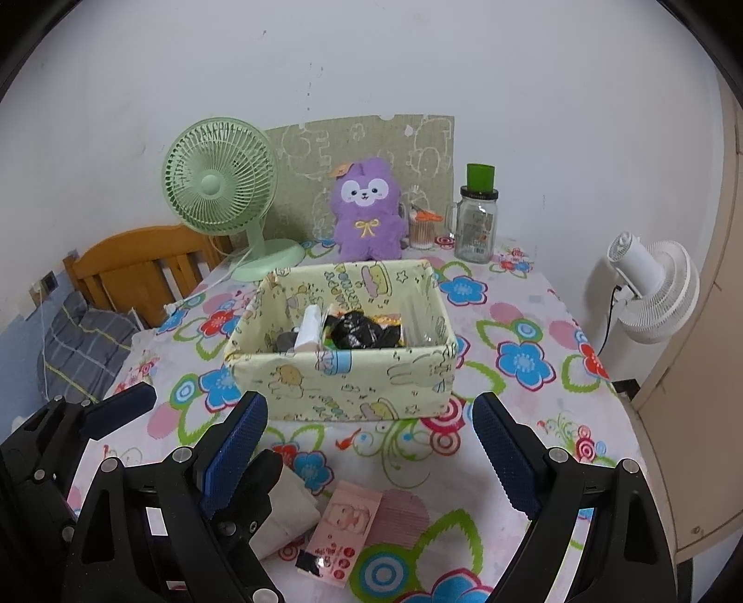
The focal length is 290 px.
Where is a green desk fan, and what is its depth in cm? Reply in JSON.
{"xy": [220, 170], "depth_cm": 35.7}
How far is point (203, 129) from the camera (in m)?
0.321
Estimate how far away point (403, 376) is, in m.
0.222
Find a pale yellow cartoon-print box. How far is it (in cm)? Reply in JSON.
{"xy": [403, 381], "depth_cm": 22.7}
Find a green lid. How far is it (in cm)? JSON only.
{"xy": [481, 176], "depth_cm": 42.6}
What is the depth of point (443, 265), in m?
0.515
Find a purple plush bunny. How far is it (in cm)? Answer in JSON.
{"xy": [370, 229], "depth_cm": 50.4}
